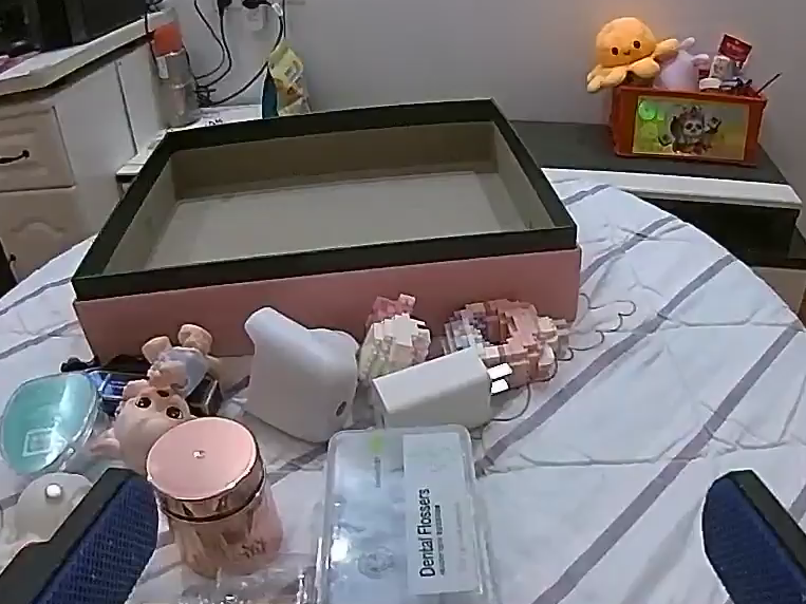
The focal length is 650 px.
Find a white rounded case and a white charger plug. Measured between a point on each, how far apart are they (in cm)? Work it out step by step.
White rounded case: pixel (299, 373), depth: about 28.7 cm
White charger plug: pixel (428, 393), depth: about 27.8 cm
Gap in the image plane: about 5.8 cm
Depth gap = 28.7 - 27.8 = 0.9 cm
Total distance = sqrt(gap in the image plane^2 + depth gap^2) = sqrt(5.8^2 + 0.9^2) = 5.9 cm
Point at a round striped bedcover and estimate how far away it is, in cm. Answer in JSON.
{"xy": [651, 393], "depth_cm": 31.1}
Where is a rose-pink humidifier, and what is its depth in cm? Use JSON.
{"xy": [213, 502], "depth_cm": 21.5}
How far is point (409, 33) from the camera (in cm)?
145.8
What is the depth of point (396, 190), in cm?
51.2
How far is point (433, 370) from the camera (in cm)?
28.6
